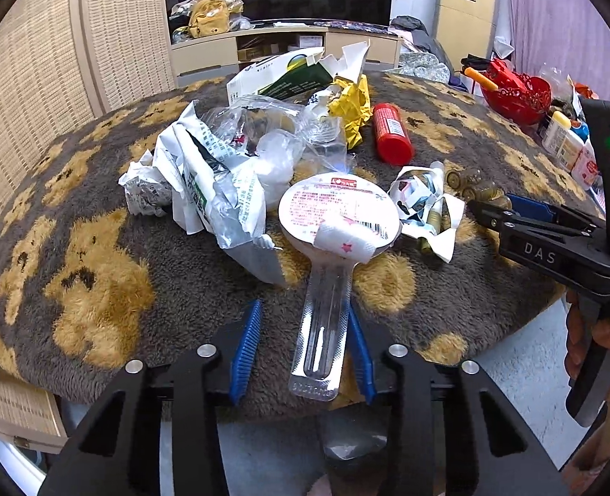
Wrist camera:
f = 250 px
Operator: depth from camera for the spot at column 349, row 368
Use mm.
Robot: 106 mm
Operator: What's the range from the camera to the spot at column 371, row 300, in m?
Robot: 0.126 m
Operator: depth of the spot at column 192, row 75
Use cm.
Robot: 109.0 cm
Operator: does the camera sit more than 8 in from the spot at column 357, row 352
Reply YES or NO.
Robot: NO
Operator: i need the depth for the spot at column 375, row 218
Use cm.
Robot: 13.3 cm
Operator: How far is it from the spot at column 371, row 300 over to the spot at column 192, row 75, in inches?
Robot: 62.0 in
